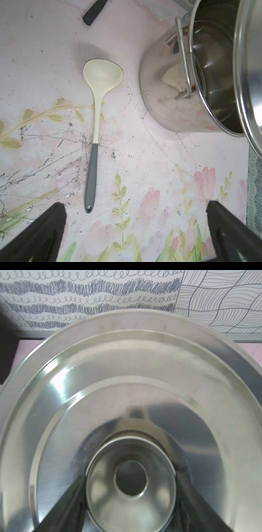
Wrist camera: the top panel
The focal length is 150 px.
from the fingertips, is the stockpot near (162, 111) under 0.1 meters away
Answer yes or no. No
